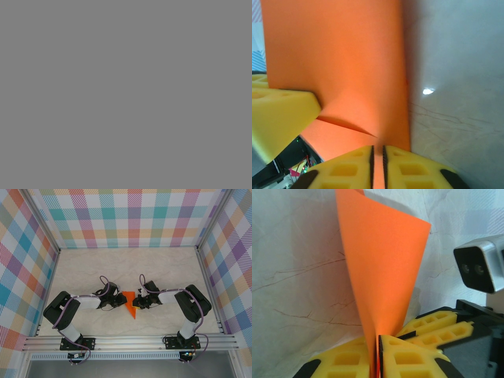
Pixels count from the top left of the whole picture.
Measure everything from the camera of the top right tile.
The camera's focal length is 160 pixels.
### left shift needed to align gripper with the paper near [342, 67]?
Yes

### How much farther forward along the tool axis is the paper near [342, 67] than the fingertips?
0.8 cm

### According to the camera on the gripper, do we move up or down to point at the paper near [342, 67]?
Up

